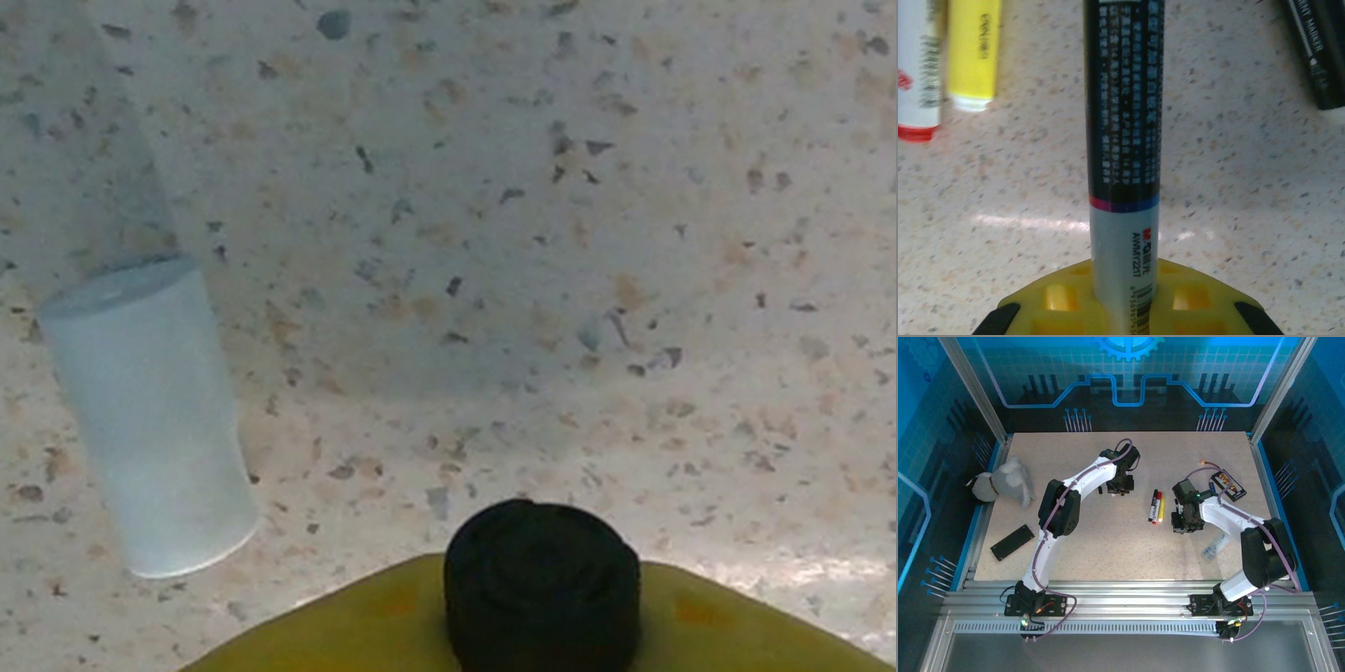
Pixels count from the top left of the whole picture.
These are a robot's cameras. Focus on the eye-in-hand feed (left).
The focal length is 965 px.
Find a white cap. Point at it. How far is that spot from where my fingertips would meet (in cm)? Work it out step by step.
Where the fingertips would meet: pixel (546, 621), depth ~ 9.3 cm
White cap: pixel (152, 413), depth ~ 10.8 cm
Forward = object depth - fingertip depth = 10.8 - 9.3 = 1.5 cm
Right of the fingertips ~ -4.4 cm
Down from the fingertips ~ -1.8 cm
Straight-line distance = sqrt(forward**2 + right**2 + down**2) = sqrt(1.5**2 + (-4.4)**2 + (-1.8)**2) = 5.0 cm
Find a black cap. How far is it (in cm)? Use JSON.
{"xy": [539, 628], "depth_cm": 7.4}
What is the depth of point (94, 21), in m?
0.100
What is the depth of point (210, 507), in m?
0.113
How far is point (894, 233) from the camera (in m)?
0.113
